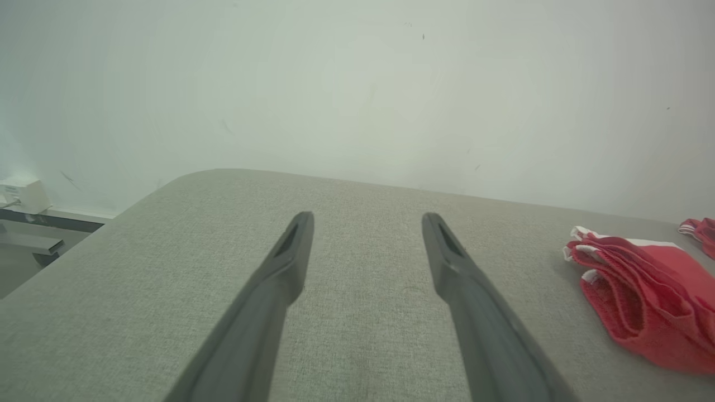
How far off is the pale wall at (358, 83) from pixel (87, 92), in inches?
Approximately 24.4 inches
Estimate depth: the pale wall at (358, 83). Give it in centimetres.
Approximately 56.0 centimetres
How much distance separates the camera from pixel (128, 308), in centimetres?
Approximately 21.9 centimetres
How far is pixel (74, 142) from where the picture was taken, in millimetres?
Approximately 644 millimetres
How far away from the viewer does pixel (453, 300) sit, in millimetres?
Approximately 81 millimetres
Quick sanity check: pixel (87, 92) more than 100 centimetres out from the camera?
Nope
